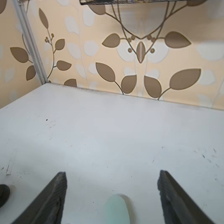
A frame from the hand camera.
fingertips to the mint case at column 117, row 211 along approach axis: 7.8 centimetres
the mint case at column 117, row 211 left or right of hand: right
